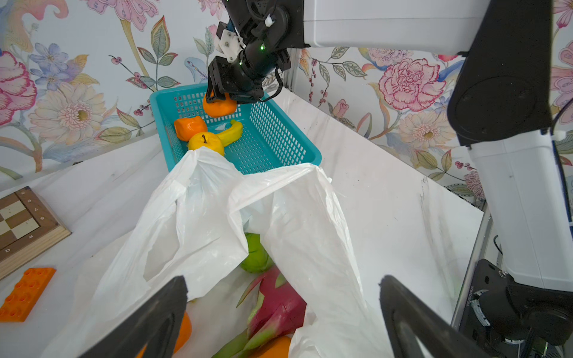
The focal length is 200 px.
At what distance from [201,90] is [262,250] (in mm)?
411

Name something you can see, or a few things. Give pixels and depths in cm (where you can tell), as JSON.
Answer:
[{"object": "plastic bag", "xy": [198, 223]}, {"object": "teal basket", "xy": [279, 139], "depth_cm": 48.9}]

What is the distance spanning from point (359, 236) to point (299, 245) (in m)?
0.240

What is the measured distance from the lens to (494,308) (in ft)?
1.019

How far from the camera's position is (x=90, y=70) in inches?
16.68

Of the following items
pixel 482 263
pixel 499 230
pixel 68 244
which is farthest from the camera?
pixel 482 263

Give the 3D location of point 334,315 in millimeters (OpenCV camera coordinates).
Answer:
(47, 122, 186)

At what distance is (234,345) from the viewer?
26.6cm

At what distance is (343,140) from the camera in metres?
0.609

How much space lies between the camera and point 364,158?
1.862 ft

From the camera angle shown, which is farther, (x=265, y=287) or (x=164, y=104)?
(x=164, y=104)

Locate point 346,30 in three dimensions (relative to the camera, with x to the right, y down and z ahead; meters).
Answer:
(0.073, -0.157, 0.234)

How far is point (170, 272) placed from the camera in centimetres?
18.8

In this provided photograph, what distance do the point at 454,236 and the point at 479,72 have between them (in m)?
0.390

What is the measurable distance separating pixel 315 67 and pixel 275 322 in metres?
0.735

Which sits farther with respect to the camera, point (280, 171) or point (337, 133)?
point (337, 133)

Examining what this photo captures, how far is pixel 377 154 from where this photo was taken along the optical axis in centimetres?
58.4

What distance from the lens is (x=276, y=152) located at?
1.671 feet
